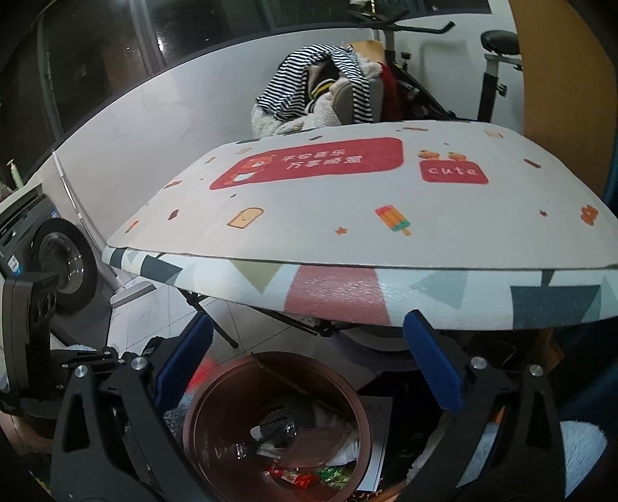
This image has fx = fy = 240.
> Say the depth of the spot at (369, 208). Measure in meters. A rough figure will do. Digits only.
0.25
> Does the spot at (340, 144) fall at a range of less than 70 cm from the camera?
Yes
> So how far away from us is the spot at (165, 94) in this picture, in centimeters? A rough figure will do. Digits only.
85
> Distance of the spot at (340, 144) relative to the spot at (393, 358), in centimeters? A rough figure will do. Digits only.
44
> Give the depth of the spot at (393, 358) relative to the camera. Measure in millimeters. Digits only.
406
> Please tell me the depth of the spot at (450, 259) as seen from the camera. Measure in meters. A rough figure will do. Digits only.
0.17
